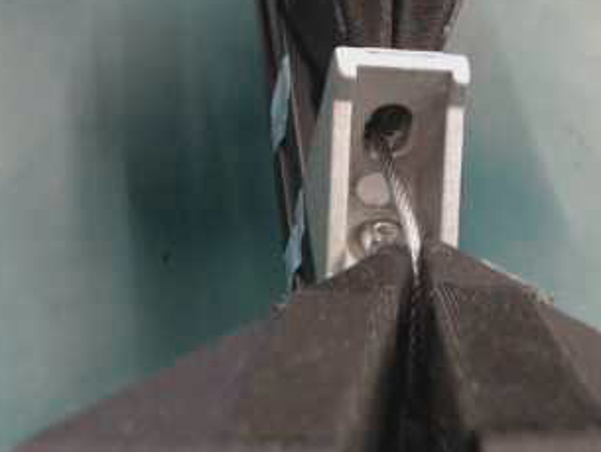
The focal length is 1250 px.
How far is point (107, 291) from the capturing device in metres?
0.218

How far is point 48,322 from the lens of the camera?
21.2 centimetres

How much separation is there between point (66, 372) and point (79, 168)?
46 mm

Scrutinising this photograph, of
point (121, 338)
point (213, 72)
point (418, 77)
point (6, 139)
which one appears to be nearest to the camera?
point (418, 77)

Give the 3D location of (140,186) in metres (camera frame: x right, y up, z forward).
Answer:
(-0.030, 0.007, 0.236)

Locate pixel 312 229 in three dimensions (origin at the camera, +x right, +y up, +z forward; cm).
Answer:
(0.2, -0.1, 18.9)

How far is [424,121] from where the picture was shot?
0.184 metres

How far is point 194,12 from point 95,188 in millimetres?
56

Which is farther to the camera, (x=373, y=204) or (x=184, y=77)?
(x=184, y=77)

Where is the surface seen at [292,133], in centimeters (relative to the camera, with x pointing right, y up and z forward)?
(-0.1, 1.5, 20.5)

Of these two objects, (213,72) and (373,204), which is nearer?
(373,204)

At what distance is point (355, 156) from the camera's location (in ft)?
0.611

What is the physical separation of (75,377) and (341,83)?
0.223 ft

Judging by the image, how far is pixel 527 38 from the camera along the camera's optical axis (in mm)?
283

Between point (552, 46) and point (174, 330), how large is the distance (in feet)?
0.390

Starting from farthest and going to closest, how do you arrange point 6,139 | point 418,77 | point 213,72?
point 213,72, point 6,139, point 418,77

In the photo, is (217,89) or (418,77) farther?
(217,89)

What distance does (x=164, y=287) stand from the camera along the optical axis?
0.220 meters

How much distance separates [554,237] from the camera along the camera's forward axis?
24.1cm

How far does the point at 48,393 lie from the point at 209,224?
0.046 meters

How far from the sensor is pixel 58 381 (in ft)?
0.671

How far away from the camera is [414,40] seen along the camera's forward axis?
0.567ft
